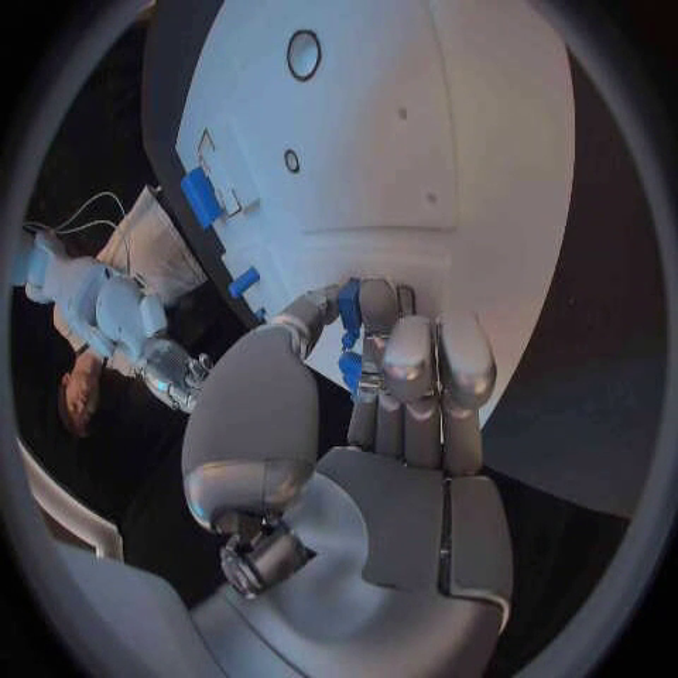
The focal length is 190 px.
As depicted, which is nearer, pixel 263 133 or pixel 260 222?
pixel 263 133

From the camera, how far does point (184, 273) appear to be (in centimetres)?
51.0

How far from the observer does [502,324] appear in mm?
82

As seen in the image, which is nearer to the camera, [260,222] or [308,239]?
[308,239]

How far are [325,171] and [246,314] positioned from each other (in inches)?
17.28

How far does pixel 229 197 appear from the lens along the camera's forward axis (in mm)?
133

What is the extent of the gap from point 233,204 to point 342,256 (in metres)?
0.105

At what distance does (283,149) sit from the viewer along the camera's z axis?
0.298 feet

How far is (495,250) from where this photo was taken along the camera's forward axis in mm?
65

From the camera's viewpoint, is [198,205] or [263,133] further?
[198,205]

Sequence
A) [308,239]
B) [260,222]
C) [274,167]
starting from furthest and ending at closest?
1. [260,222]
2. [308,239]
3. [274,167]

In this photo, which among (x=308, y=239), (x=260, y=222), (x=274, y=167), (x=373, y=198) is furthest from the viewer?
(x=260, y=222)

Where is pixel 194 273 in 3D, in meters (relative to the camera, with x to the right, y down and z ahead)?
(-0.515, -0.184, 0.543)

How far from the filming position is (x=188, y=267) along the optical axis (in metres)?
0.513

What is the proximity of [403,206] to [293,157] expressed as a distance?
6.8 centimetres

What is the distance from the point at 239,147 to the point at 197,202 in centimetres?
9.9

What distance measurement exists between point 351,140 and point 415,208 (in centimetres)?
3.8

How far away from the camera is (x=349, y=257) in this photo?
0.396 feet

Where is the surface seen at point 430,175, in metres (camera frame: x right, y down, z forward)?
(0.035, -0.052, 0.061)

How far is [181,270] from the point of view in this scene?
1.631 feet

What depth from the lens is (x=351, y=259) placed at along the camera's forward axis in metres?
0.121

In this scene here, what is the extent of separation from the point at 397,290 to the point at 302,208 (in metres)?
0.073

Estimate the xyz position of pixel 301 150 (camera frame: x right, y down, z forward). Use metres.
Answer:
(-0.022, -0.083, 0.085)
